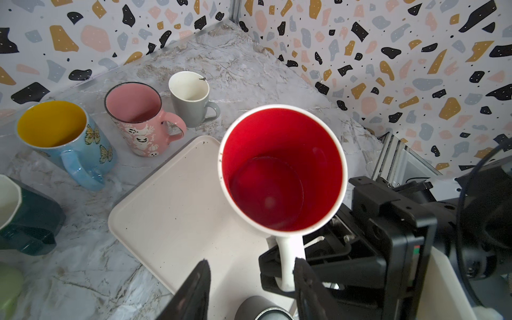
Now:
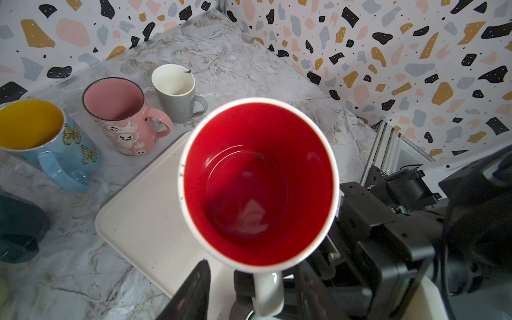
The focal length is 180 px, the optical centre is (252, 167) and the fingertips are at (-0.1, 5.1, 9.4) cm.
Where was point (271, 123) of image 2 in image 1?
[291, 127]
